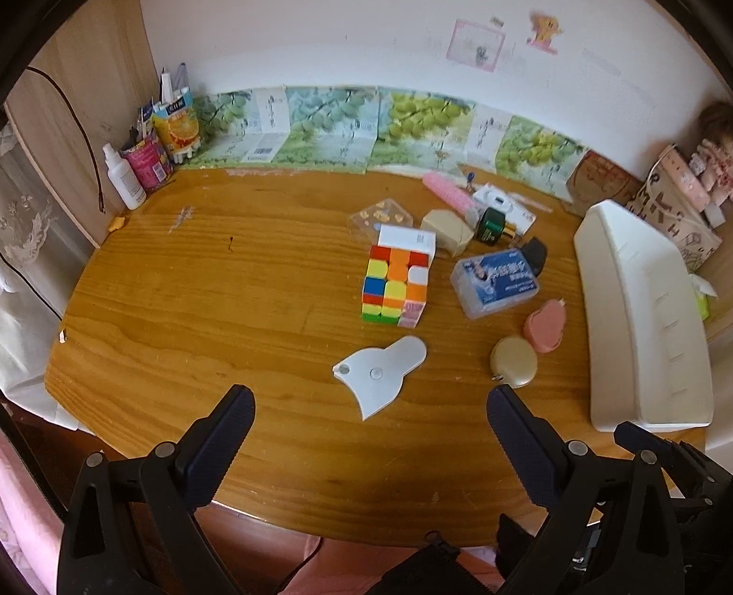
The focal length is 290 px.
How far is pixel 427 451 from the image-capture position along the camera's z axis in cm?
23.0

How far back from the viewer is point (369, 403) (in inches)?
9.23

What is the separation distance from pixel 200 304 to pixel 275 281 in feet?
0.303

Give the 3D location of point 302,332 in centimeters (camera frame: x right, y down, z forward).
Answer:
(-6.3, 3.4, 28.1)

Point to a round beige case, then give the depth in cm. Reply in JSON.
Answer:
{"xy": [514, 362], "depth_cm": 25.6}

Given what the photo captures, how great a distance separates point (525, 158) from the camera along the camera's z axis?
41.6 cm

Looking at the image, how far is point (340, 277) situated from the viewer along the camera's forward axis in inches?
12.28

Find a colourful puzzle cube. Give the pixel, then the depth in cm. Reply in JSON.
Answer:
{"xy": [397, 285], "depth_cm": 24.7}

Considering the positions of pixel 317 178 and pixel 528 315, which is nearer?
pixel 528 315

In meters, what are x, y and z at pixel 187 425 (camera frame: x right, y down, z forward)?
(-0.176, 0.125, 0.225)

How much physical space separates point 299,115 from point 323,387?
44.0 cm

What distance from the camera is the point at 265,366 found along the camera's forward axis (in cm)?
26.1

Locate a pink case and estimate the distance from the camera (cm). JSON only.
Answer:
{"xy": [545, 326], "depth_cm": 27.7}

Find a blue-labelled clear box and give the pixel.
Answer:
(495, 279)

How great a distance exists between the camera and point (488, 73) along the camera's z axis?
304 millimetres

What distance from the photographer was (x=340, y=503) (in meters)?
0.204

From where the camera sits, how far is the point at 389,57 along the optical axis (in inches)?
12.39

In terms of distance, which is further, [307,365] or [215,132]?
[215,132]

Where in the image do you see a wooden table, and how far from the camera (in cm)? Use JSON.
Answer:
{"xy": [202, 293], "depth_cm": 29.7}

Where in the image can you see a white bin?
(646, 321)

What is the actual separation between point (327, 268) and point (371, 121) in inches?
11.27

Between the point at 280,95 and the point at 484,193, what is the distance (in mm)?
367

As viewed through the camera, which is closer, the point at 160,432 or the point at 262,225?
the point at 160,432
